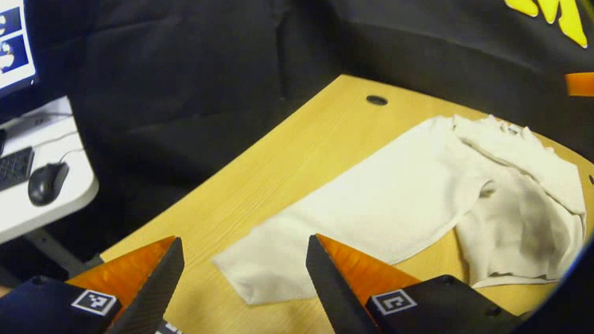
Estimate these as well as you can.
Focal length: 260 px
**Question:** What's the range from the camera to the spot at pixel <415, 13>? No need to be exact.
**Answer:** about 20 in

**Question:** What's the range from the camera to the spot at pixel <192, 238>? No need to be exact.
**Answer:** about 10 in

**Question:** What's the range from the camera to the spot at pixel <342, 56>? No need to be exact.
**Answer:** about 28 in

